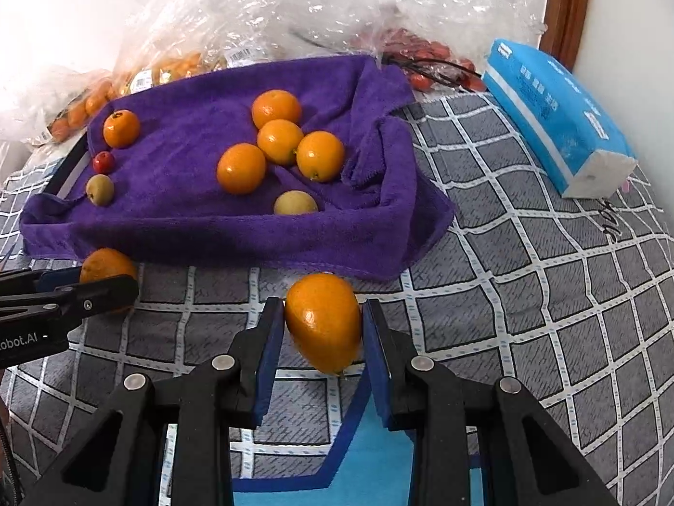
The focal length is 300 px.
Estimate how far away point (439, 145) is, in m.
0.215
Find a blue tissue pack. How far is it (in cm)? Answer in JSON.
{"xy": [513, 80], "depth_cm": 19.5}
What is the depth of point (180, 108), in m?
0.283
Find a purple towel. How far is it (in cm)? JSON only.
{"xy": [382, 215], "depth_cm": 13.6}
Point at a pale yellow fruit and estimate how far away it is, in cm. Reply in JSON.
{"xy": [294, 202], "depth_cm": 16.5}
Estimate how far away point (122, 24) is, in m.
0.316
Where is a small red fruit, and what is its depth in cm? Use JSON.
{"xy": [104, 159], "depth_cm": 22.8}
